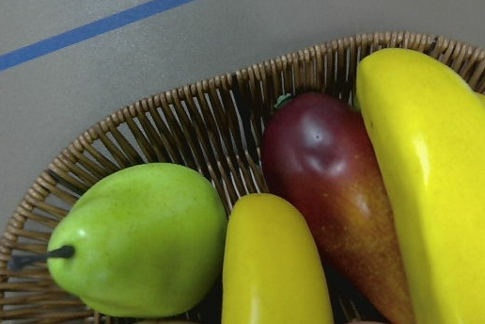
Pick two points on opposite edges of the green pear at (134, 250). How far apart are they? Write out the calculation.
Physical size ≈ 6.4 cm
Edges: (126, 317), (146, 164)
Size in pixels = √((146 - 126)² + (317 - 164)²) = 154 px
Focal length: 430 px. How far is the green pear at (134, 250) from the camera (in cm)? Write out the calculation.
Distance from the camera = focal length · physical size / size in pixels = 430 · 6.4 / 154 = 17.9 cm
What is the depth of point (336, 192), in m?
0.183
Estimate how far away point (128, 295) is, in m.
0.167
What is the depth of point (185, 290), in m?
0.182
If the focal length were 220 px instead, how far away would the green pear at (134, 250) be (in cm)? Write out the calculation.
Distance from the camera = focal length · physical size / size in pixels = 220 · 6.4 / 154 = 9.1 cm
